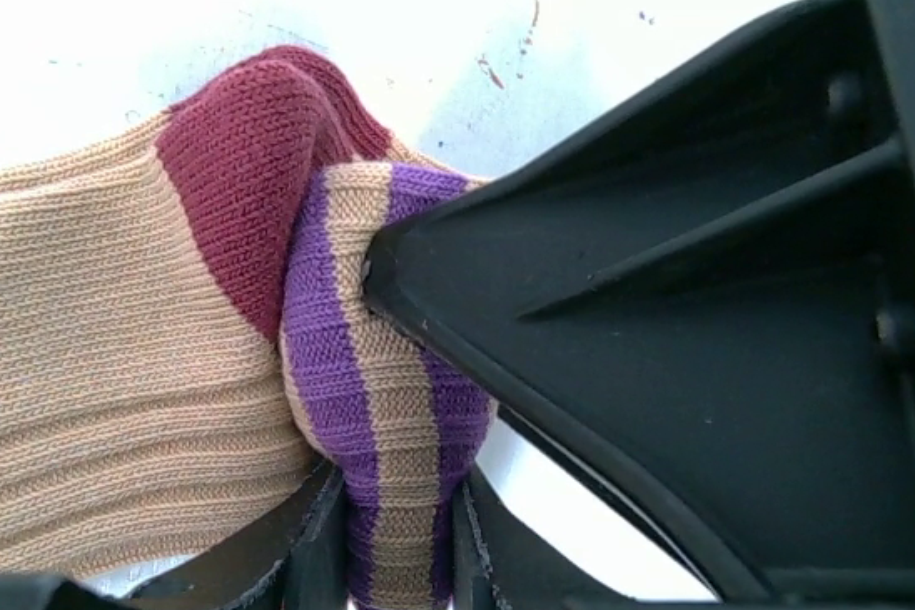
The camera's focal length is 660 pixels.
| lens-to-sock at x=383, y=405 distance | 11.5 centimetres |
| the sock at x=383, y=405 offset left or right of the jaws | left 0.2 centimetres |
